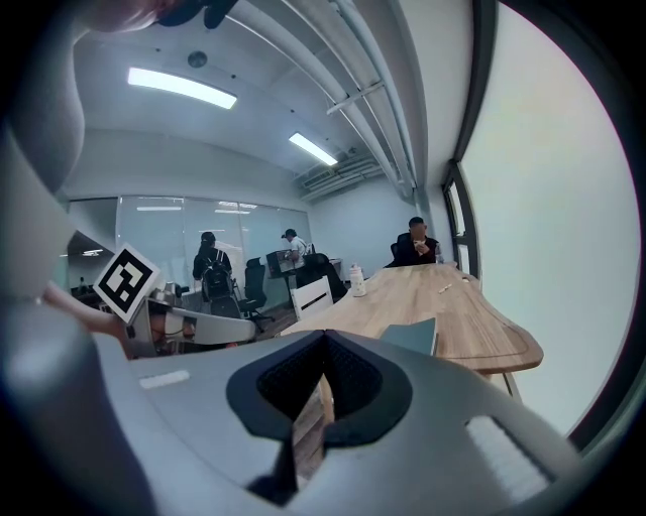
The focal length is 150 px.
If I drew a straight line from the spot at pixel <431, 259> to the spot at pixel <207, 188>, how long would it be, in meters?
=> Approximately 3.530 meters.
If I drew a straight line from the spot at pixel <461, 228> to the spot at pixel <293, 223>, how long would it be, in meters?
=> Approximately 3.619 meters.
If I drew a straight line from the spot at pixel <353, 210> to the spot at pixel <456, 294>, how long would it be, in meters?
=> Approximately 3.552 meters.
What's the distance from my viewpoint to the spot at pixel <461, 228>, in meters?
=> Approximately 1.632 meters.
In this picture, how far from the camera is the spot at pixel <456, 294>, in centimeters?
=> Approximately 53.3 centimeters.
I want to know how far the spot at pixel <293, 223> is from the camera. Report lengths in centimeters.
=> Approximately 398.8 centimeters.
